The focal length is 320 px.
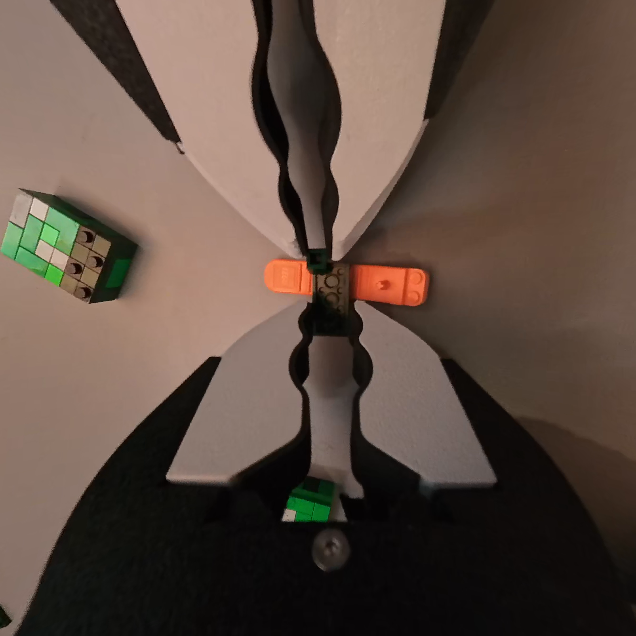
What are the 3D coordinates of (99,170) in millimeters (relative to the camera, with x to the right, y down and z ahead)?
(-104, -70, 158)

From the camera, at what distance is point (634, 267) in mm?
131

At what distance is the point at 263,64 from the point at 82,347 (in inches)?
6.70

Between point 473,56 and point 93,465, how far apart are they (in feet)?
0.916

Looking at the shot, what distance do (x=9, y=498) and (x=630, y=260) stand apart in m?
0.362

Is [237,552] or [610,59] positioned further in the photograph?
[610,59]

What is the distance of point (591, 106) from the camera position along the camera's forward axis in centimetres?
12.3

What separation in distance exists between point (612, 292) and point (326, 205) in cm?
12.9

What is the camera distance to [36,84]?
0.507 ft

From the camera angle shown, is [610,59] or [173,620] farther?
[610,59]

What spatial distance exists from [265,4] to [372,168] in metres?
0.041

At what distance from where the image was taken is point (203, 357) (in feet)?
0.551

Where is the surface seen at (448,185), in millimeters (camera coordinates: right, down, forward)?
(56, -56, 136)

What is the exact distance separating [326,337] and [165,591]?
4.67 inches

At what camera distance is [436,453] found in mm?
67

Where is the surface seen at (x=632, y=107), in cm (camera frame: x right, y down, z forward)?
(12.1, -8.1, 12.1)

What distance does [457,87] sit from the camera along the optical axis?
12.9 cm

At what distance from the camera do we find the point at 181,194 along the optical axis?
15.4cm

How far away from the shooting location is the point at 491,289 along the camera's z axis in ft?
0.462

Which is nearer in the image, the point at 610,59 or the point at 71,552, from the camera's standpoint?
the point at 71,552

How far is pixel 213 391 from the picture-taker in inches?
3.27
